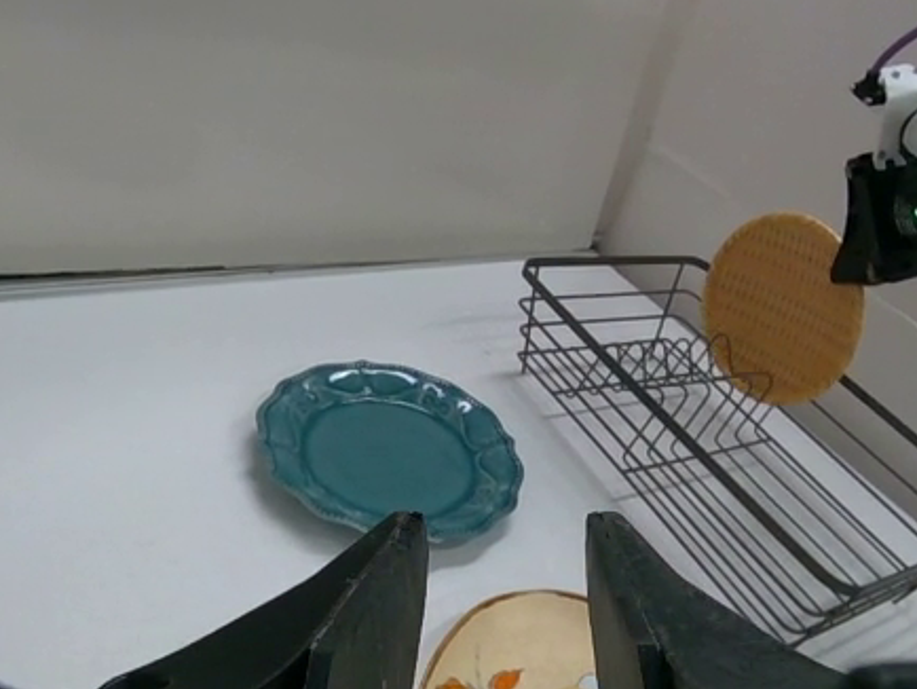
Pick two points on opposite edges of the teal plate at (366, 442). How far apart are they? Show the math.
Real span ≈ 20.3 cm
Opposite edges: (258, 429), (523, 469)
Span in the image = √((523 - 258)² + (469 - 429)²) = 268 px
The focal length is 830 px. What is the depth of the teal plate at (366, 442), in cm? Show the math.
Depth = focal length × real span / span in the image = 830 × 20.3 / 268 = 62.9 cm
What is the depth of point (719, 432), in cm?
84.4
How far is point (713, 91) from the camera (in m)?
0.956
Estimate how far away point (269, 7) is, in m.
0.671
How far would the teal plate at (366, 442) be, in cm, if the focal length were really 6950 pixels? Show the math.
Depth = focal length × real span / span in the image = 6950 × 20.3 / 268 = 526.4 cm
